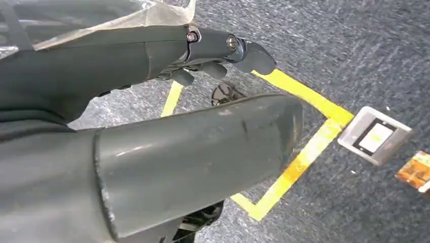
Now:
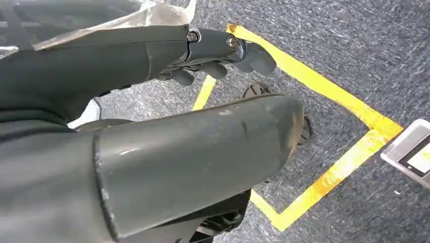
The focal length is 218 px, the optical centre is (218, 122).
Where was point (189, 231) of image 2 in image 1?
[172, 229]
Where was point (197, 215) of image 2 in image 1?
hidden
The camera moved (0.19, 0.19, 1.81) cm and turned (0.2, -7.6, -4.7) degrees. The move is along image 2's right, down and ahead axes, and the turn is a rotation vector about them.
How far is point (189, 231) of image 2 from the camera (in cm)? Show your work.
Same point in image 1: (172, 229)
Lens distortion: small
Corrected for the turn = (172, 229) rotated by (-0.2, 7.6, 4.7) degrees = (193, 225)
Disparity in y = 225 − 231 = -6 px, too small to triangulate
Depth ≈ 24.9 cm
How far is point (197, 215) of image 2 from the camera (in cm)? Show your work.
Same point in image 1: hidden, so can't triangulate
Depth ≈ 23.4 cm
